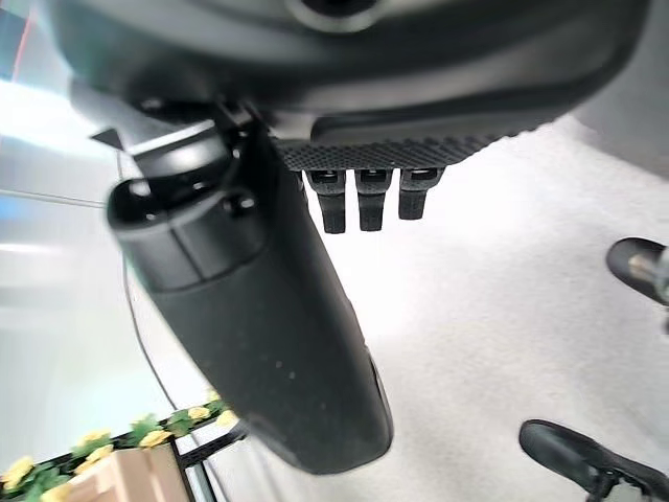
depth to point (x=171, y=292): 2.5 in
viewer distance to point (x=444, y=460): 22.2 in
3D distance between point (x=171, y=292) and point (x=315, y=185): 3.1 in
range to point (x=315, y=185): 5.0 in
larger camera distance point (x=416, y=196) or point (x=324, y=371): point (x=416, y=196)
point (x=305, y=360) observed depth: 3.3 in
